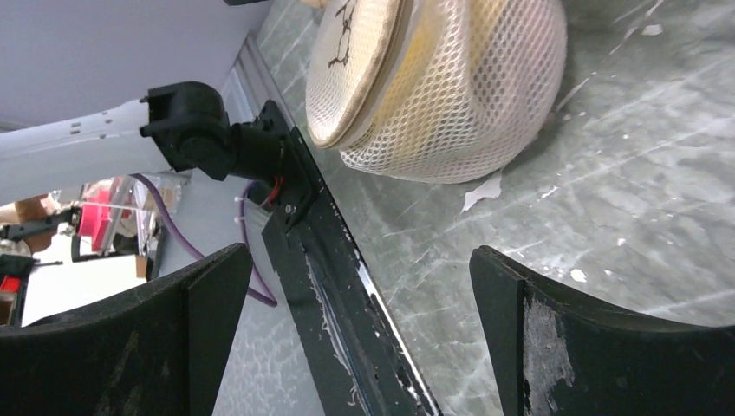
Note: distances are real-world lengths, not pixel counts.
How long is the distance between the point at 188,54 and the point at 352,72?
1.690ft

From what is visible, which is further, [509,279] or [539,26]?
[539,26]

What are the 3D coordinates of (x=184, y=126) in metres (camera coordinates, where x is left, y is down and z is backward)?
(0.183, -0.076, -0.359)

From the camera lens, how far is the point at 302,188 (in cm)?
42.0

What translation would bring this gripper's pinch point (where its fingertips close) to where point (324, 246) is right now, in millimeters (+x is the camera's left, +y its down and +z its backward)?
(45, 23, -238)

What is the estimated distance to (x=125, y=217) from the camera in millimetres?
1222

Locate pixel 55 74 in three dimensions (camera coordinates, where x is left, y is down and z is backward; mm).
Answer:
(480, -198, -560)

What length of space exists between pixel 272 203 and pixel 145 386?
39.6cm

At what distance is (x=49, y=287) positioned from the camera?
1.906m

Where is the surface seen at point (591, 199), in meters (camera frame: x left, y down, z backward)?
(-0.125, -0.004, -0.214)

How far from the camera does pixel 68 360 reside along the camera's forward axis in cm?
6.1

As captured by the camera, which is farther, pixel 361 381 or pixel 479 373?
pixel 361 381

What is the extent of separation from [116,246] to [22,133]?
1141 mm

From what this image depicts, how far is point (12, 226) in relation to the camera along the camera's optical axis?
1.124m

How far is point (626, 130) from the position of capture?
0.680 feet

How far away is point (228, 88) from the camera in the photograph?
25.88 inches

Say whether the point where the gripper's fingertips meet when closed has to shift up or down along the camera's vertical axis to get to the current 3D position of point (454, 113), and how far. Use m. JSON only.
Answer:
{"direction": "up", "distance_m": 0.068}

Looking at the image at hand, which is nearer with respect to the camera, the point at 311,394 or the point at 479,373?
the point at 479,373

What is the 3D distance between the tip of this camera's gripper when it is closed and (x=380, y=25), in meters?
0.114

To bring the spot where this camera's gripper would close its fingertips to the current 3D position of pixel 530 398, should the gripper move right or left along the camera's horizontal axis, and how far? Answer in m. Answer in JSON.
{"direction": "right", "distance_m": 0.045}

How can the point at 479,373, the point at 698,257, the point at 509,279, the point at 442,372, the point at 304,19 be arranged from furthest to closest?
the point at 304,19, the point at 442,372, the point at 479,373, the point at 698,257, the point at 509,279

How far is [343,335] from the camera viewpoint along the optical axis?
34.2 cm

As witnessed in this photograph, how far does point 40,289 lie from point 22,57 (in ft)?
6.466

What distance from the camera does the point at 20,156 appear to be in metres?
0.338

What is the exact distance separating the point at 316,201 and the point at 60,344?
0.352m

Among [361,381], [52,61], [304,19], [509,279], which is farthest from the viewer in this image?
[52,61]

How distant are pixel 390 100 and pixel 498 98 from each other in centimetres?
5.8
